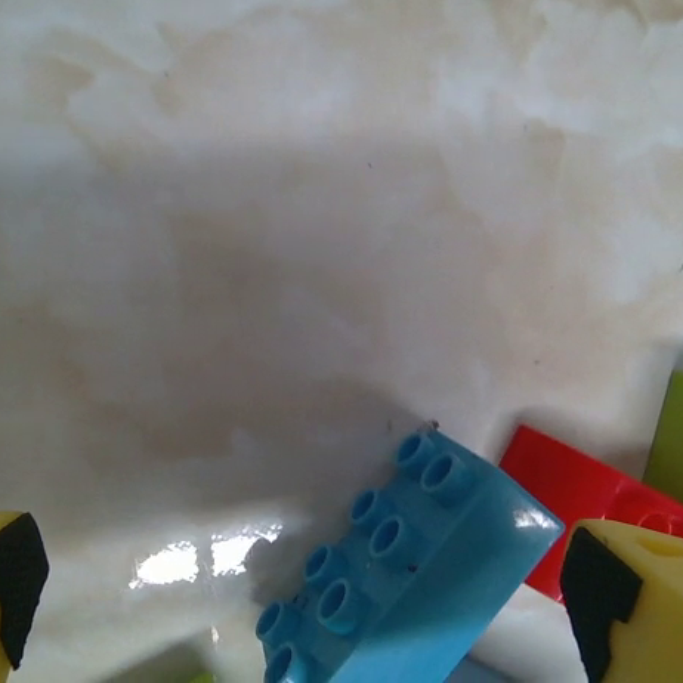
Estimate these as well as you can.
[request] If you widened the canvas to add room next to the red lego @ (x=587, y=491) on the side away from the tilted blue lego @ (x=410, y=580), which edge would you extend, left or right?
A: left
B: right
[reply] B
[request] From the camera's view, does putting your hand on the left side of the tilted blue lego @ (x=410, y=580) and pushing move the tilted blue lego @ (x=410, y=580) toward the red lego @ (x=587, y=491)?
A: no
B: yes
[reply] B
